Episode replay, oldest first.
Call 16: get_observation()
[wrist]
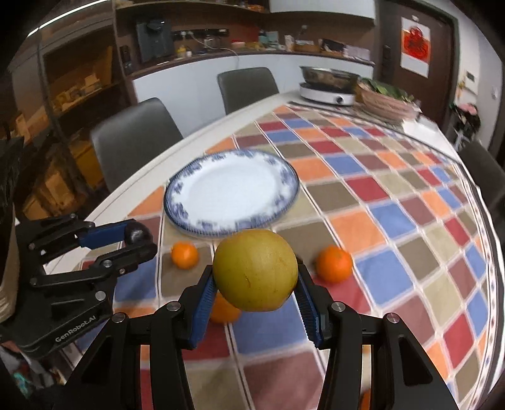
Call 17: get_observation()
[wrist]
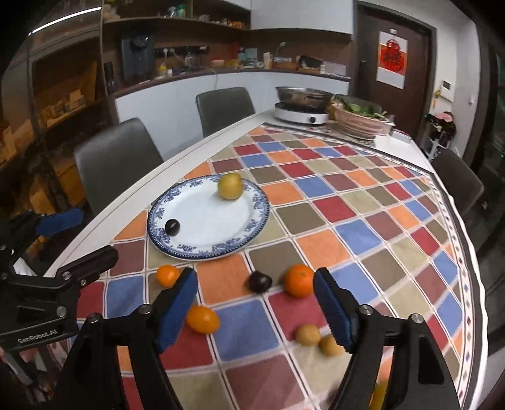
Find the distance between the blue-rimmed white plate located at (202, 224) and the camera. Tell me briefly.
I'd say 12.5 inches.
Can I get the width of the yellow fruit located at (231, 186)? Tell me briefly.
I'd put it at 1.9 inches.
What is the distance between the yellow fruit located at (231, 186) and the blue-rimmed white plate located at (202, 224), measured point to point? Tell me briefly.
3.2 inches or so.
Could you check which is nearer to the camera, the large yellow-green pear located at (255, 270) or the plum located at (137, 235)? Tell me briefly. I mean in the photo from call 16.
The closer one is the large yellow-green pear.
